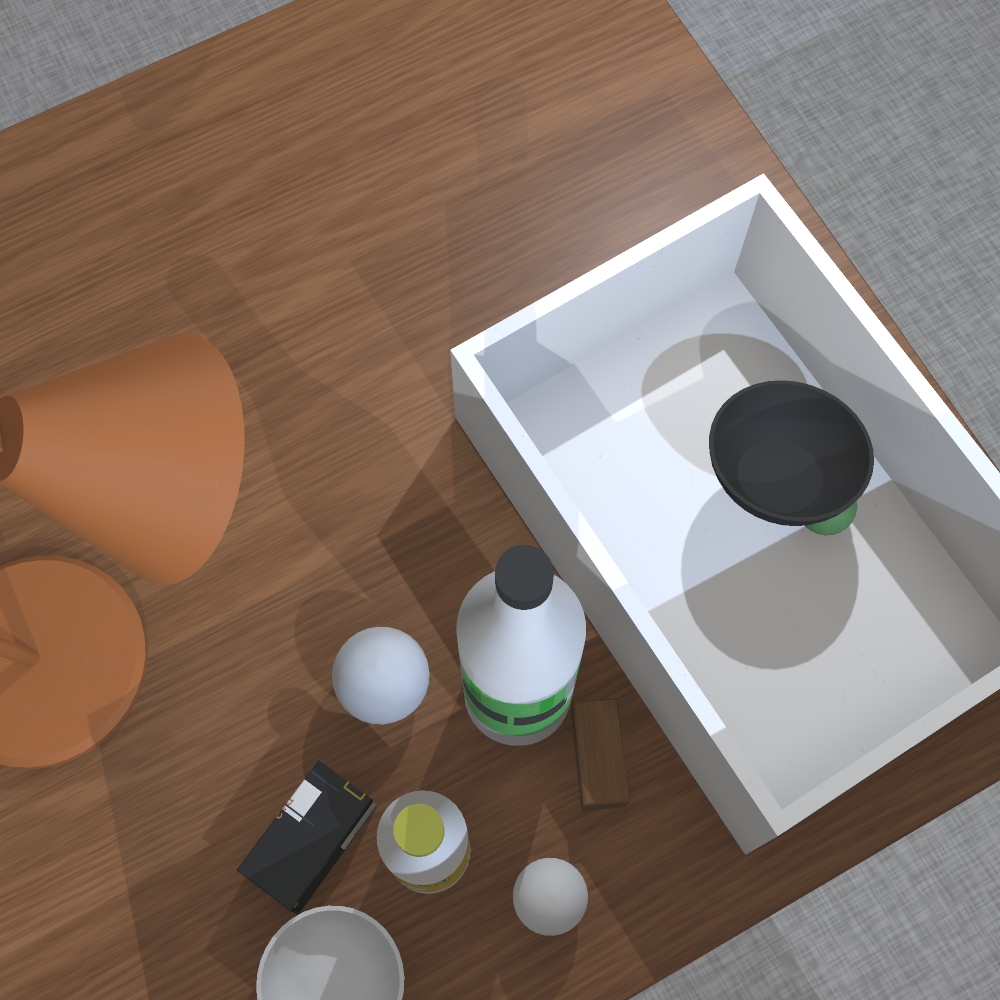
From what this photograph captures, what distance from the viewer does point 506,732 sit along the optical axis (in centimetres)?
95.2

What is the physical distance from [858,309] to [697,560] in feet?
0.694

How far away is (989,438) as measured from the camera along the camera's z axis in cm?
207.8

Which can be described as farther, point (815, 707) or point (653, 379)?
point (653, 379)

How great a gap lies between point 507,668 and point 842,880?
1225mm

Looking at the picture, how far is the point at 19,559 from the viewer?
1028mm

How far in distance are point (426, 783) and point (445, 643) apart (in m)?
0.100

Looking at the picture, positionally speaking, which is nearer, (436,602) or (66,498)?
(66,498)

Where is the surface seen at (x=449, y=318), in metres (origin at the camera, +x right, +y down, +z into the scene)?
(-0.039, -0.141, 1.106)

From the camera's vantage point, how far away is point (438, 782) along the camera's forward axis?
989 mm

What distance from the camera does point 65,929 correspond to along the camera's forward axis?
3.138 ft

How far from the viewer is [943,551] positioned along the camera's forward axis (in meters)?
1.041

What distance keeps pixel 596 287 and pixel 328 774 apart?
37.8cm

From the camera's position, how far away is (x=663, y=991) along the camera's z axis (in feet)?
5.996

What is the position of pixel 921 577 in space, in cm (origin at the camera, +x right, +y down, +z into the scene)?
(30.6, 5.6, 103.4)

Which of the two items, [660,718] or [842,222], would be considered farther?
[842,222]

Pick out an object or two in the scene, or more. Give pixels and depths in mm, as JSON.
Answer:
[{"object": "bowl", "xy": [790, 452], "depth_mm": 1026}, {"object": "ball", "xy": [380, 675], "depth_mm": 946}]

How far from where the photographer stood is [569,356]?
1.070m
